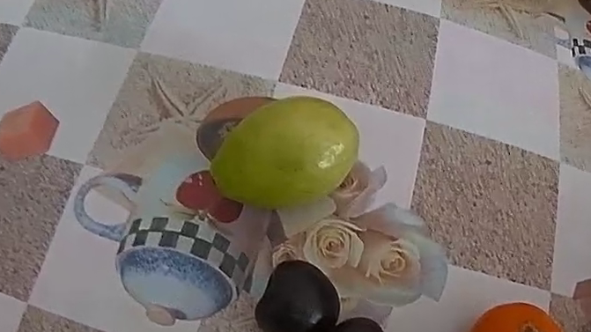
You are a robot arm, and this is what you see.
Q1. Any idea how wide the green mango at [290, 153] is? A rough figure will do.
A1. 4 cm.

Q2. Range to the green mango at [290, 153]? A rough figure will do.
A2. 18 cm.

